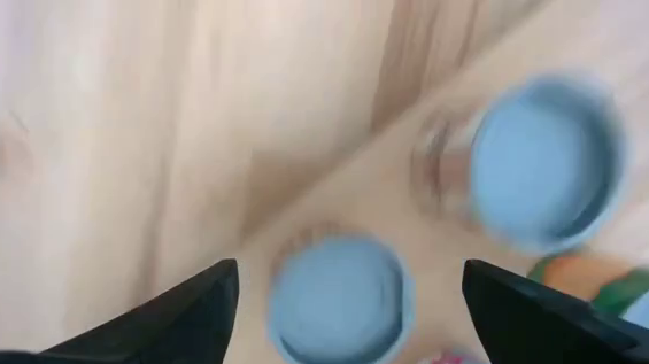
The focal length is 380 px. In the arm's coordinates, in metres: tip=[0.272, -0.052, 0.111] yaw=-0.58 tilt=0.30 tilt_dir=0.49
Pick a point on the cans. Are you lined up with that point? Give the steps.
Cans: at (339, 304)
Going straight down, the gripper lands at: (327, 241)
Error right in the picture ≈ 0.005 m
Error up in the picture ≈ -0.028 m
Picture right, in the arm's axes = (cos(yaw), sin(yaw)) = (cos(-0.58), sin(-0.58)) = (0.836, -0.548)
Picture up, in the arm's axes = (-sin(yaw), cos(yaw)) = (0.548, 0.836)
Move = error right · picture right + error up · picture up = 0.005 · (0.836, -0.548) + (-0.028) · (0.548, 0.836) = (-0.011, -0.026) m
New position = tip + move = (0.272, -0.052) + (-0.011, -0.026) = (0.261, -0.078) m
Distance to move = √((-0.011)² + (-0.026)²) = 0.028 m
Lined up (within 0.02 m)? 0.028 ≥ 0.02, so no
